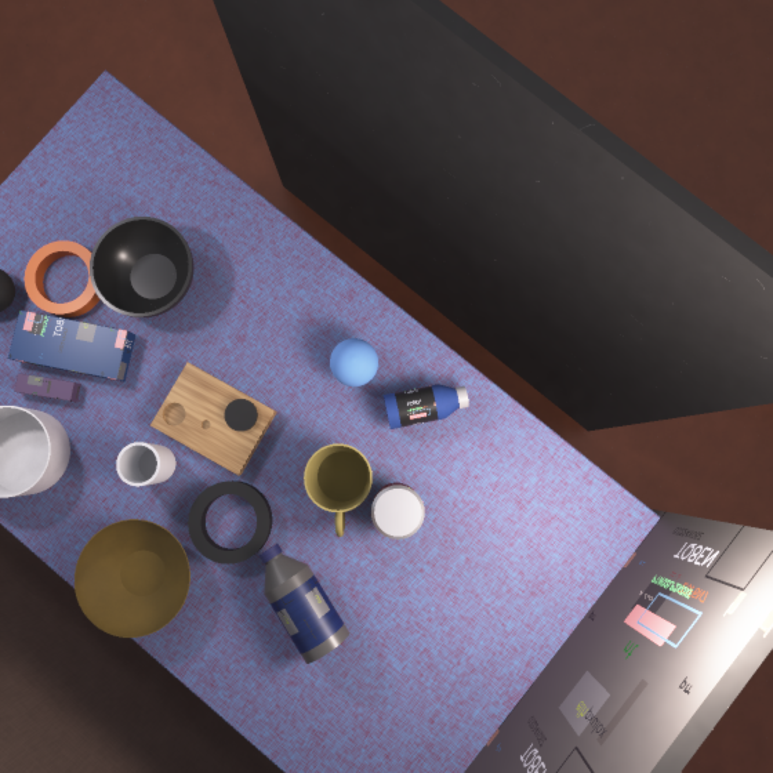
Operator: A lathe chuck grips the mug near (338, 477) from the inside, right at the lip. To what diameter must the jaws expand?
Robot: 0.082 meters.
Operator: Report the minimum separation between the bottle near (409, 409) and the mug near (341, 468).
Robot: 0.053 meters.
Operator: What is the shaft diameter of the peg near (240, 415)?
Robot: 0.045 meters.
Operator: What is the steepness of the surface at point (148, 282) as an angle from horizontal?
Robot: 0°.
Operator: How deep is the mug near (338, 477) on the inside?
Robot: 0.089 meters.
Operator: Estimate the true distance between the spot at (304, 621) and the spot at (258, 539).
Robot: 0.128 meters.
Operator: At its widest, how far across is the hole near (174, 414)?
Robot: 0.032 meters.
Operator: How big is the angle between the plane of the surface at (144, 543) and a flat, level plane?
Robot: 33°.
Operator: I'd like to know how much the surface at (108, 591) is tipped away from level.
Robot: 35°.
